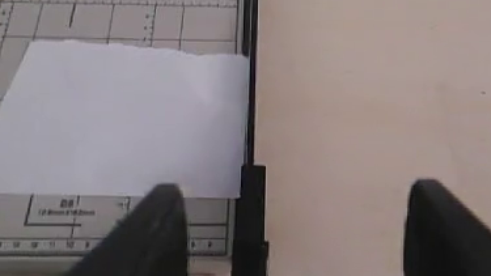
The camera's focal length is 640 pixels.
Tell me how far the end effector's fingertips are from the paper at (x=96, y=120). (Unit: cm)

32.7 cm

